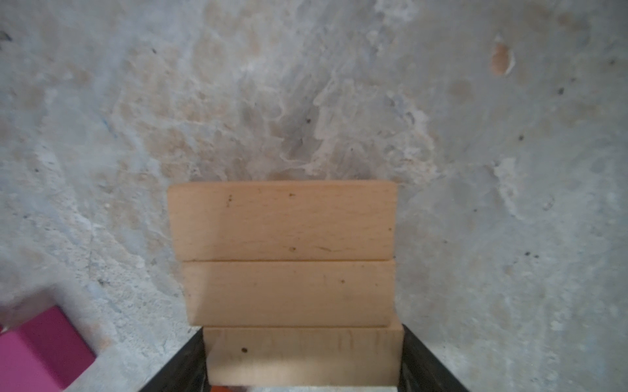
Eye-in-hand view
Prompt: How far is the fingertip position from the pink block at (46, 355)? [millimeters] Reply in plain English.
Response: Straight-line range from the fingertips to the pink block at (46, 355): 101 millimeters.

